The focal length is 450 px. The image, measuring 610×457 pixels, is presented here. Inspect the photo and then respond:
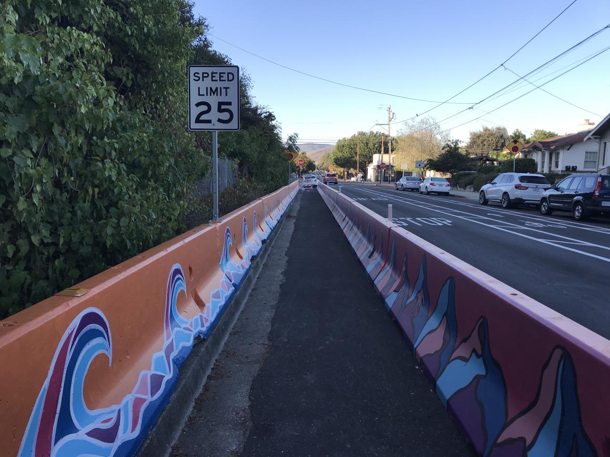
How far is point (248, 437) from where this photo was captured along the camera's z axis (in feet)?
10.5

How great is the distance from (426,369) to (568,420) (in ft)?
6.24

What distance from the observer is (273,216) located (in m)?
13.6

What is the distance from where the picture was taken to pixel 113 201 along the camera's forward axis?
4.41m

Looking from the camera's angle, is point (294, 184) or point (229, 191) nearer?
point (229, 191)

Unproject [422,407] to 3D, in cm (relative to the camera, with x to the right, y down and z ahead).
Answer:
(94, 142, 356)

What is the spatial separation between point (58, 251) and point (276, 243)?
773 cm

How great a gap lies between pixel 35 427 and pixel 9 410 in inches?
7.3

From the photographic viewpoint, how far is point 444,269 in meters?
4.08

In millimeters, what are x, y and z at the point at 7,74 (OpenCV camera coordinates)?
(-1867, -970, 2816)

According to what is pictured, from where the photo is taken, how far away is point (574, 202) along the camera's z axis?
55.5 feet

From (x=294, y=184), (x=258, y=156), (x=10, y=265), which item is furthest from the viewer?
(x=294, y=184)

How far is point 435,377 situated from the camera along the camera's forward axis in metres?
3.73

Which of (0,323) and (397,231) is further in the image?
(397,231)

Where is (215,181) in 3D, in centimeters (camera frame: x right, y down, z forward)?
(-135, -70, 673)

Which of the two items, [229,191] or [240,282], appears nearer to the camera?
[240,282]

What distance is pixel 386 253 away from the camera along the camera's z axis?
22.4 feet

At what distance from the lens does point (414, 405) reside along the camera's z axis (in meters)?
3.60

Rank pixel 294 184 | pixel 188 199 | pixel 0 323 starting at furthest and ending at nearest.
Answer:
pixel 294 184, pixel 188 199, pixel 0 323

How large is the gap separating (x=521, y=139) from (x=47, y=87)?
8570cm

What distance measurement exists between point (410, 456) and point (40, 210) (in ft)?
10.7

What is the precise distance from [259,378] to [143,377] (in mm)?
1324

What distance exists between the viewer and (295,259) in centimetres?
953
